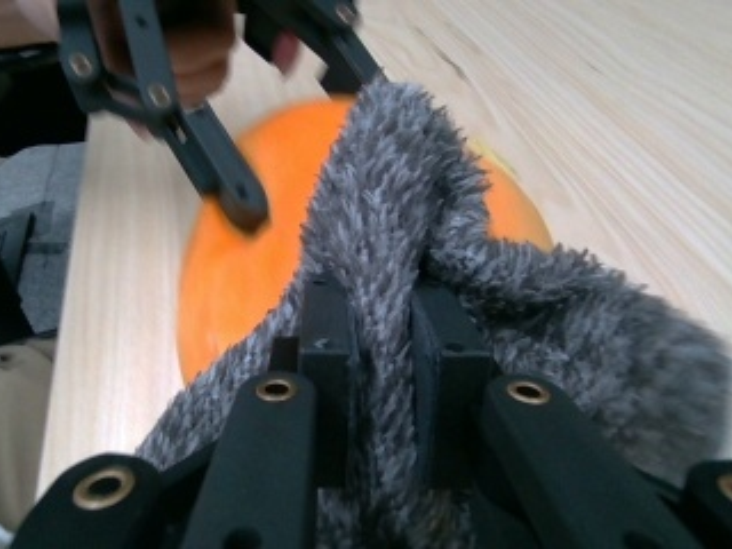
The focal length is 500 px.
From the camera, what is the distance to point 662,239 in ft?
0.792

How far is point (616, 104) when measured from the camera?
12.43 inches

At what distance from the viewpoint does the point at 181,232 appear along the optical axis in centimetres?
26.3

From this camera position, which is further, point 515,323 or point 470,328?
point 515,323

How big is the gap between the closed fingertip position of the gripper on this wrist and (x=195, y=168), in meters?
0.069

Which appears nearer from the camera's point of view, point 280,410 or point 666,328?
point 280,410

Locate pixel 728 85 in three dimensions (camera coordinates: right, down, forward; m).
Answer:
(0.219, -0.115, 0.321)

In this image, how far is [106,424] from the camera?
19.1cm

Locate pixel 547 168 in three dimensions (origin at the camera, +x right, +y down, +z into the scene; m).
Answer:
(0.098, -0.058, 0.280)

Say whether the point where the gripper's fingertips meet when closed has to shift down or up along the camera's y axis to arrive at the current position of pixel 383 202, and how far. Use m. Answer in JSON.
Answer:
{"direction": "up", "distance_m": 0.021}

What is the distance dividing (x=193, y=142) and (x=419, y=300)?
92 millimetres

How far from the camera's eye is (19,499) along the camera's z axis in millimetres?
255

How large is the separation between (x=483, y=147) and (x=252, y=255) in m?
0.209

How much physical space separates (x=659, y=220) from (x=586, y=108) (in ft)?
0.326

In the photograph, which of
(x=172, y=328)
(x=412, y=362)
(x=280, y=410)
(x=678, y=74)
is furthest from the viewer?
(x=678, y=74)

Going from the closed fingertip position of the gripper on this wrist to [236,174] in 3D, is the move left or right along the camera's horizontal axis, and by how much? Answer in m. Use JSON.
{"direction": "left", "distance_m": 0.033}

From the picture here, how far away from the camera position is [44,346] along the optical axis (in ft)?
1.064

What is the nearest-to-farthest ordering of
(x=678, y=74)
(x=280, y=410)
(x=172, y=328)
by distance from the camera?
1. (x=280, y=410)
2. (x=172, y=328)
3. (x=678, y=74)

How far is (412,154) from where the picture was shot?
89mm

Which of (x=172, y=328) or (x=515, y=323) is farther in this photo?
(x=172, y=328)

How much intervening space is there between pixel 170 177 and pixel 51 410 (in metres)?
0.154

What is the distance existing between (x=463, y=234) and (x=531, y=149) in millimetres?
225

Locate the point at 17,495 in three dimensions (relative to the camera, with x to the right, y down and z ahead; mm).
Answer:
(-193, 122, 256)

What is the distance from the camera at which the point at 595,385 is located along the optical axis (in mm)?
92

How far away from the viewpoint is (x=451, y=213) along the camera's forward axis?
0.091 m

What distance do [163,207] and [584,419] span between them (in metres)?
0.264

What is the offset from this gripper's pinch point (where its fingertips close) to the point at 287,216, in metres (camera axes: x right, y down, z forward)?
(-0.019, -0.023, 0.013)
